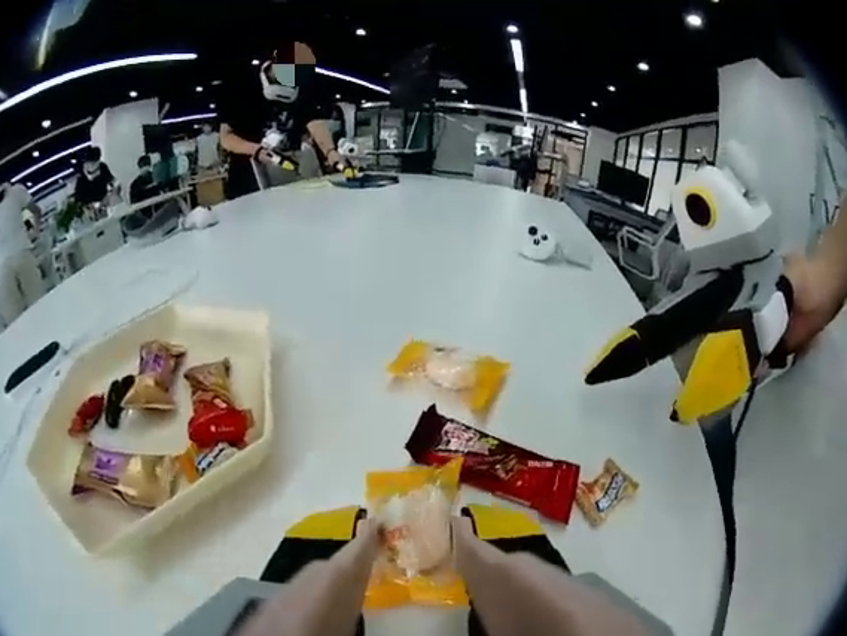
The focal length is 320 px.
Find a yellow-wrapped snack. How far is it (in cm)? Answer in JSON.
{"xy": [474, 376], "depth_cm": 19.1}
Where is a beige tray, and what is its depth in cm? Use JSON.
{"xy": [195, 328], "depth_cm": 22.0}
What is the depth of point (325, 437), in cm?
16.9
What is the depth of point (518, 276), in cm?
37.4
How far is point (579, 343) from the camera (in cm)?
26.1
